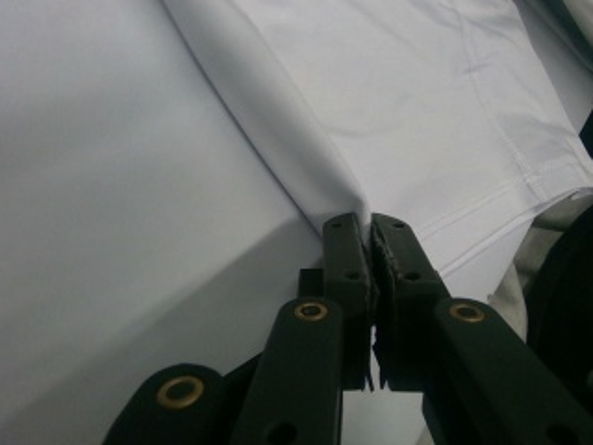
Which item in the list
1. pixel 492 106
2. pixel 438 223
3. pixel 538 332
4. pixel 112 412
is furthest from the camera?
pixel 538 332

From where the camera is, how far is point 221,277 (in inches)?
3.92

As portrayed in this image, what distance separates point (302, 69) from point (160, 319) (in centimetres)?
8.9

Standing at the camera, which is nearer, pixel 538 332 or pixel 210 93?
pixel 210 93

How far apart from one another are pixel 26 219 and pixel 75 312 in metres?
0.020

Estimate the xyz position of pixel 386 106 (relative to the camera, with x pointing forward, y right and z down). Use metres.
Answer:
(0.144, 0.033, -0.042)

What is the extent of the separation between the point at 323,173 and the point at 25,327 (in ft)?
0.221

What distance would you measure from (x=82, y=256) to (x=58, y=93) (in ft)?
0.119

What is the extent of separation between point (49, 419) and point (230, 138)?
6.5cm

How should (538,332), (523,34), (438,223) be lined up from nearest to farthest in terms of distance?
(438,223) → (523,34) → (538,332)

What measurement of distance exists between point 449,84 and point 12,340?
0.551 ft

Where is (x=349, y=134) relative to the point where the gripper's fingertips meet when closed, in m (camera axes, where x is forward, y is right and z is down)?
(0.023, -0.001, -0.036)

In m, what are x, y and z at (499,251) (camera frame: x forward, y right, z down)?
(0.149, 0.079, 0.011)

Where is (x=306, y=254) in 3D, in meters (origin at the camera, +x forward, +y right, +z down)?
(0.098, 0.003, 0.008)

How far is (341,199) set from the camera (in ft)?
0.324

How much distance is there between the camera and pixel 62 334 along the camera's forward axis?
3.11 inches

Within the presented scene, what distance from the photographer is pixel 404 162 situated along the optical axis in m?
0.135

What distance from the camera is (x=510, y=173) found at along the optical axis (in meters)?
0.163

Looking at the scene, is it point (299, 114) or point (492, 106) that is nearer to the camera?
point (299, 114)

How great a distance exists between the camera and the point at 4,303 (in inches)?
2.95

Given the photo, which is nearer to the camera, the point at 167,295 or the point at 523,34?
the point at 167,295

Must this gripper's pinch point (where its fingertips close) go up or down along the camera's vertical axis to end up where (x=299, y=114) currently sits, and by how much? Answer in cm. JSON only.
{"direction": "up", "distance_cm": 3.2}

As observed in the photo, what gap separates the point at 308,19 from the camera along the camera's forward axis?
0.139 metres

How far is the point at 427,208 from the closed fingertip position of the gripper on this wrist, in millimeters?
35

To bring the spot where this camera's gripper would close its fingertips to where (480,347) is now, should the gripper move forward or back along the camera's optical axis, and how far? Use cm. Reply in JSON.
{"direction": "back", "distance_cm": 5.1}

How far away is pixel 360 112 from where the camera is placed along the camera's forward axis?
0.139m

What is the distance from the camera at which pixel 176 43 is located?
11.2 centimetres
